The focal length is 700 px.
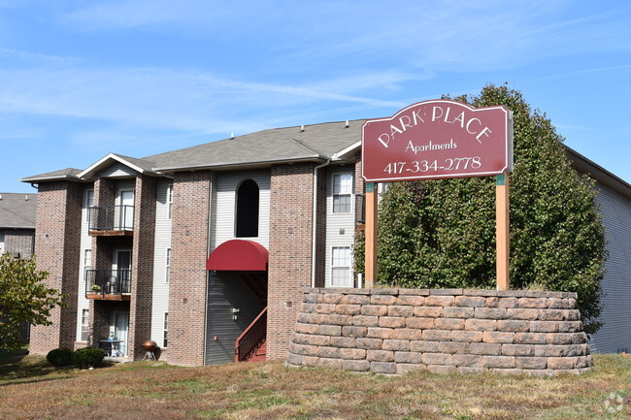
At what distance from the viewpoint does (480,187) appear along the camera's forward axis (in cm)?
2241

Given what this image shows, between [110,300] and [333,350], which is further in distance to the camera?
[110,300]

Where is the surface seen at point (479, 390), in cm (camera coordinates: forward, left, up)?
(1209, -284, -314)

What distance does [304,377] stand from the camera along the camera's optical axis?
14422 millimetres

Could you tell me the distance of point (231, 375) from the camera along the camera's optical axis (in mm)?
15398

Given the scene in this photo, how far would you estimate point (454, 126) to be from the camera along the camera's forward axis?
15867 mm

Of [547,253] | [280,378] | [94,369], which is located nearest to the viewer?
[280,378]

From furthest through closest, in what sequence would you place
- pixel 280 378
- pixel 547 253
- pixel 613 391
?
1. pixel 547 253
2. pixel 280 378
3. pixel 613 391

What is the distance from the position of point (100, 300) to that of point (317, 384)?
21.1 m

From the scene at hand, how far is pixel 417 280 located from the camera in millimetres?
22906

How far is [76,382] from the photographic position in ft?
54.9

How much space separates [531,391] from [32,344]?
89.6ft

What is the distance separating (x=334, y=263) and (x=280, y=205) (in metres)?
3.08

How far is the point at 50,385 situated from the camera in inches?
658

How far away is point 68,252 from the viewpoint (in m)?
33.1

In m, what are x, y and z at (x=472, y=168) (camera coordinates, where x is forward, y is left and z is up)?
(15.57, -3.51, 0.93)

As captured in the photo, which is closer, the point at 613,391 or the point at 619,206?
the point at 613,391

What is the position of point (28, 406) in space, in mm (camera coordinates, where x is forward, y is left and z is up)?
(12617, 5204, -3575)

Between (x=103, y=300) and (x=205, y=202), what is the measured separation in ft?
25.1

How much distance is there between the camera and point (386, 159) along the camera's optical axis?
16625 mm

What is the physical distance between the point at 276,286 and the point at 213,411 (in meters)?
15.6

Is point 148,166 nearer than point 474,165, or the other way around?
point 474,165

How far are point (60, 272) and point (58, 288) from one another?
78cm
